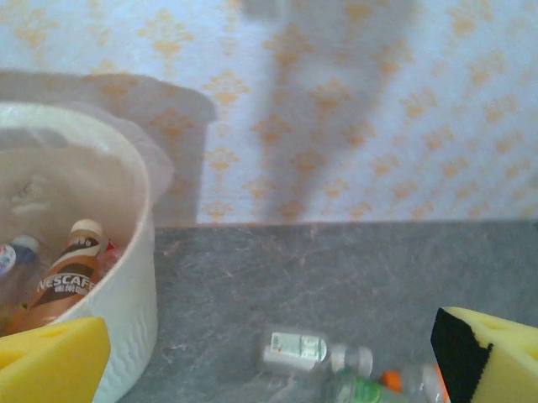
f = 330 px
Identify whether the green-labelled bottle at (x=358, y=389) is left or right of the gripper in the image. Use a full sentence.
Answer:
In the photo, the green-labelled bottle at (x=358, y=389) is found to the right of the gripper.
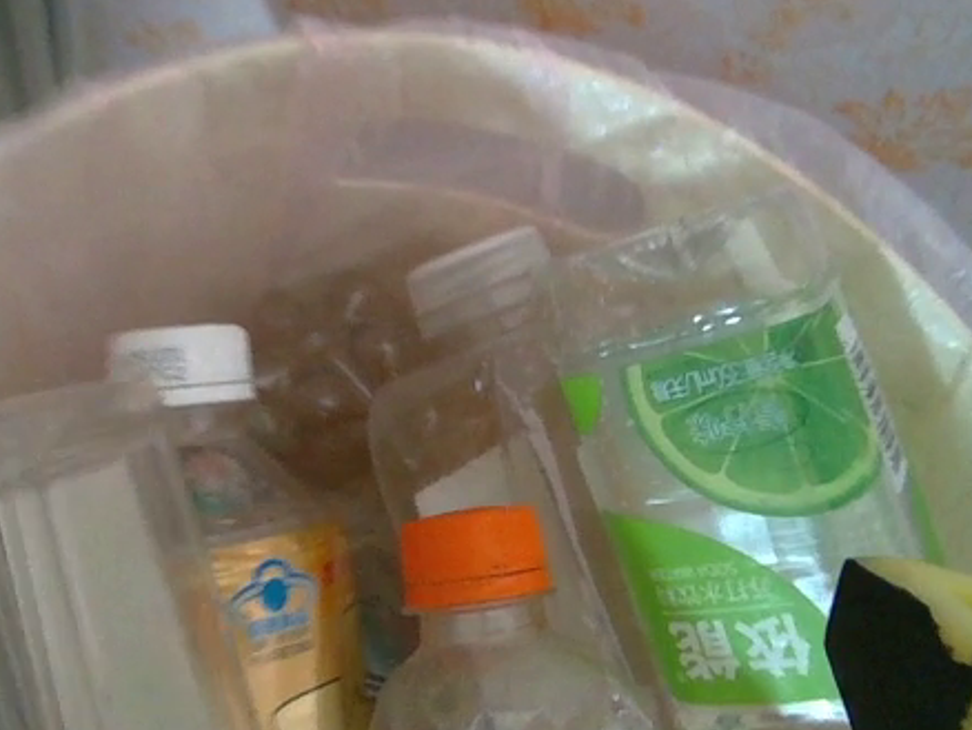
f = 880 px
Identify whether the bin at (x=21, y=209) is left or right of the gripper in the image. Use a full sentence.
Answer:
In the photo, the bin at (x=21, y=209) is found to the left of the gripper.
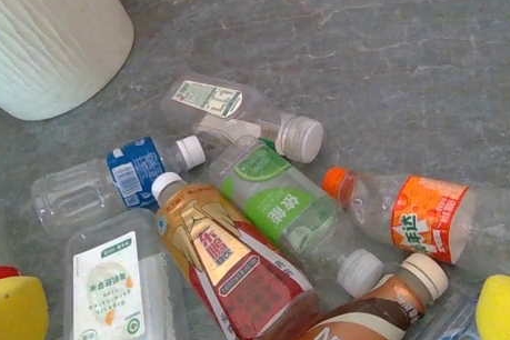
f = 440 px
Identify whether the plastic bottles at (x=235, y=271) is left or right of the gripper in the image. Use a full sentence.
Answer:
In the photo, the plastic bottles at (x=235, y=271) is found to the left of the gripper.
